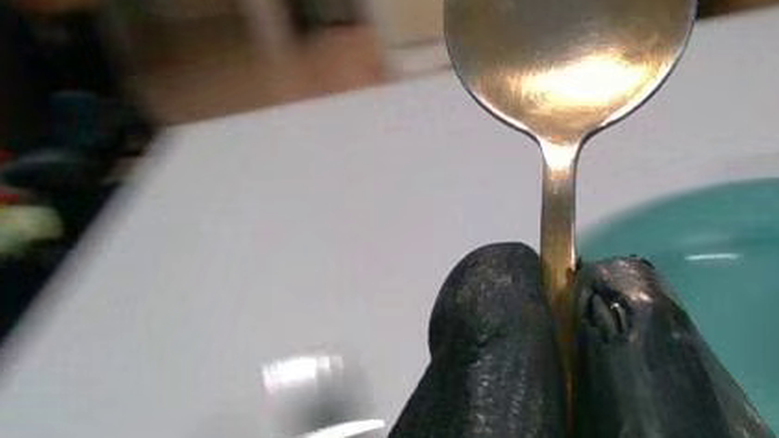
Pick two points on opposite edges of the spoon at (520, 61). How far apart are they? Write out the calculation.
Actual size ≈ 3.4 cm
Edges: (445, 33), (637, 106)
Size in pixels = √((637 - 445)² + (106 - 33)²) = 205 px
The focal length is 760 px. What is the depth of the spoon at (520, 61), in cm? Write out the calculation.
Depth = focal length · actual size / size in pixels = 760 · 3.4 / 205 = 12.6 cm
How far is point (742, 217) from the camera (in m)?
0.334
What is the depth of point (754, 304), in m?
0.310
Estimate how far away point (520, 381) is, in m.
0.069
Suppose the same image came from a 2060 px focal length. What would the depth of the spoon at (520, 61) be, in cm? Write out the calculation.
Depth = focal length · actual size / size in pixels = 2060 · 3.4 / 205 = 34.2 cm
